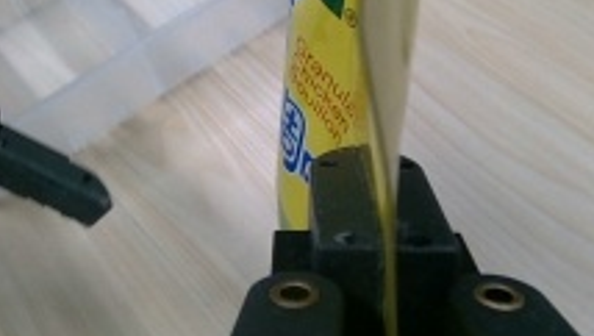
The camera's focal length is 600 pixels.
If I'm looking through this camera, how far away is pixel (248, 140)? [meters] 0.312 meters from the camera.
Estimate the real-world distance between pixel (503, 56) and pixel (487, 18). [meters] It comes to 0.032 meters.
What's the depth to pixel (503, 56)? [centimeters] The depth is 33.1 centimeters.
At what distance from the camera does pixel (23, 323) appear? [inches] I'd say 10.5 inches.
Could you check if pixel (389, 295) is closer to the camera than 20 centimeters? Yes.
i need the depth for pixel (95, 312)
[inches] The depth is 10.5 inches.
